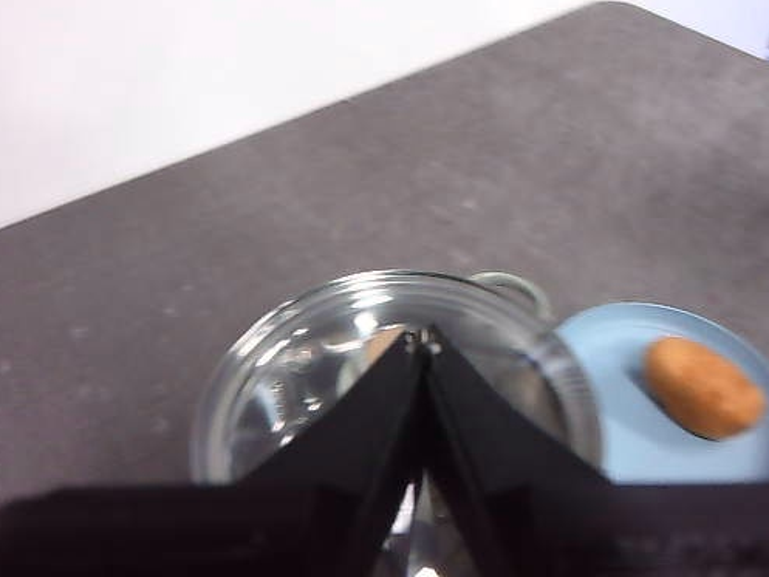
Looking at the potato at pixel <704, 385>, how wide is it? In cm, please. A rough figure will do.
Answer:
6 cm
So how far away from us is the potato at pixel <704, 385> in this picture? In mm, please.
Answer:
534 mm
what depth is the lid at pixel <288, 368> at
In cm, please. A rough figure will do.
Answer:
47 cm
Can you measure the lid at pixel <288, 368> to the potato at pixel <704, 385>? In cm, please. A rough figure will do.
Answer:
31 cm
